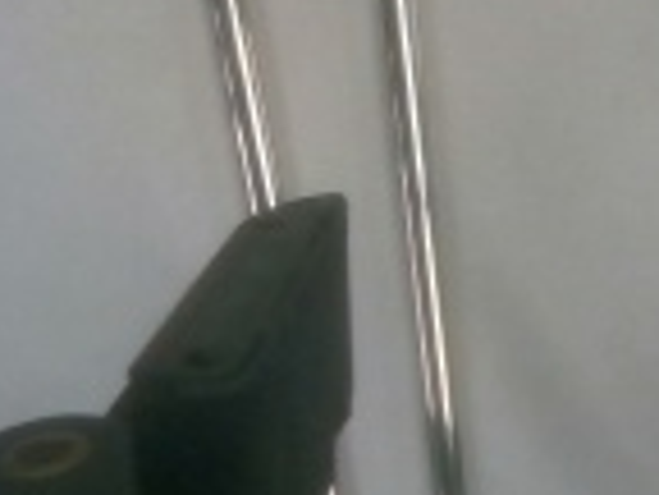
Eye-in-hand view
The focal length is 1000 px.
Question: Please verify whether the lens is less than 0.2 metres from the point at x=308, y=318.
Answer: yep

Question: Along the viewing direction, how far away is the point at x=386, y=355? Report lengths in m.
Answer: 0.170 metres

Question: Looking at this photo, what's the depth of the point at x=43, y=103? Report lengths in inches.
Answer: 7.3 inches

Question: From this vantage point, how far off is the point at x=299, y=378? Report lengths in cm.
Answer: 8.5 centimetres

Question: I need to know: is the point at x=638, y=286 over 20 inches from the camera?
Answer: nope

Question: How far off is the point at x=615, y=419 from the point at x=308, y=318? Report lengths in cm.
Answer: 9.3 centimetres

